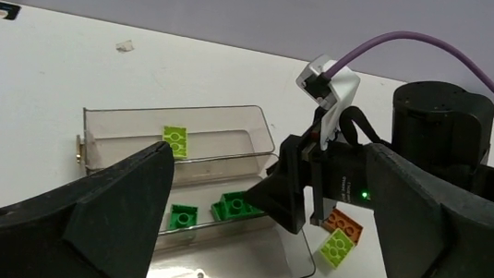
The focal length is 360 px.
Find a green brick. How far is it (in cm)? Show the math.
Pixel: (338, 246)
Endpoints: (327, 240), (345, 256)
Apparent span = sqrt((345 - 327)**2 + (256 - 240)**2) = 24 px
Physical span ~ 3.1 cm
Distance = focal length * physical span / apparent span = 360 * 3.1 / 24 = 46.5 cm
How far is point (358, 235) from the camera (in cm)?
51.3
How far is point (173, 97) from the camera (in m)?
0.55
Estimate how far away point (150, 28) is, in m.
0.61
